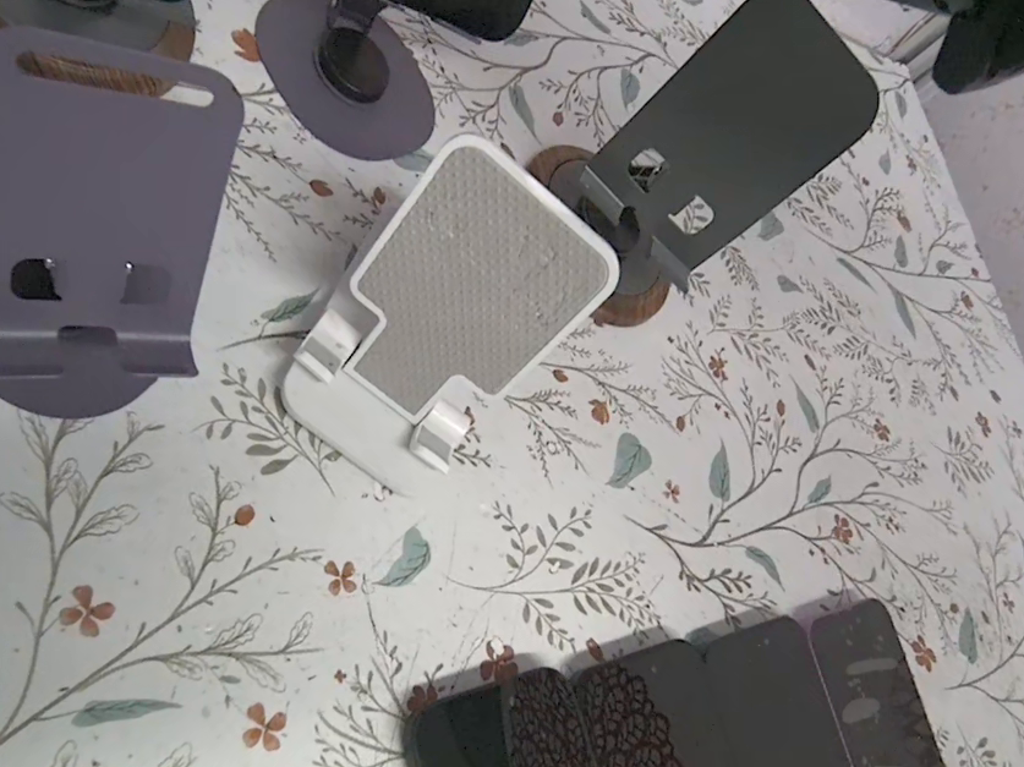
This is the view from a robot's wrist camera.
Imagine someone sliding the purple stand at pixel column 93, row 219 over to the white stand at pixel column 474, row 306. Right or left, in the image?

right

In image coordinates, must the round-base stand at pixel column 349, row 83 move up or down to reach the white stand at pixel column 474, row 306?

down

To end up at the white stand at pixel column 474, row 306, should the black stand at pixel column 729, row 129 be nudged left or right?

left

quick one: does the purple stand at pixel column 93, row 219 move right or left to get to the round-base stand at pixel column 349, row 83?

right

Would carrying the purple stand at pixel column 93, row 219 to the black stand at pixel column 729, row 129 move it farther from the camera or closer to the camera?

farther

